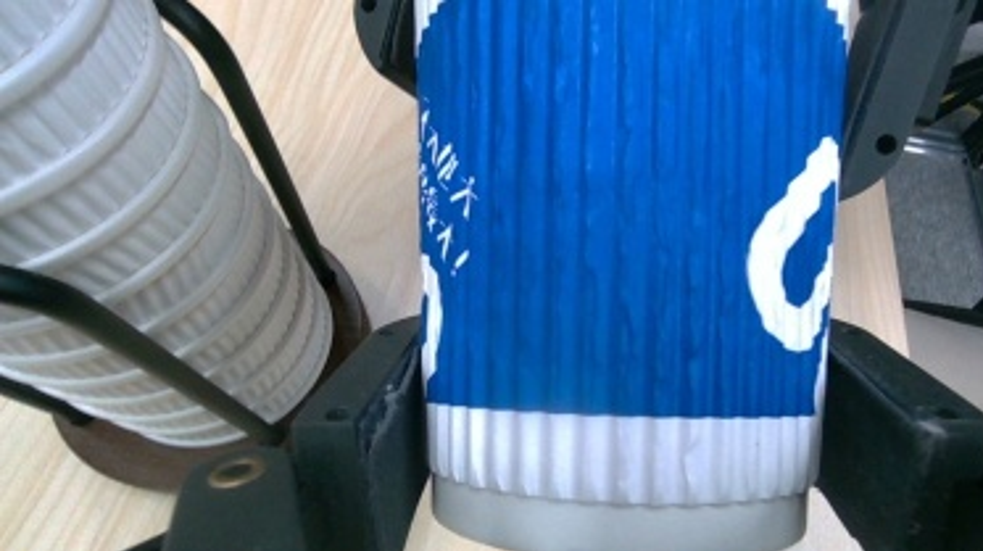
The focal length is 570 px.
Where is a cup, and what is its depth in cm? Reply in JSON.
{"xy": [631, 122], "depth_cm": 6.0}
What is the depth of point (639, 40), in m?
0.06
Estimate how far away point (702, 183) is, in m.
0.06
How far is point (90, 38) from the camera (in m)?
0.09
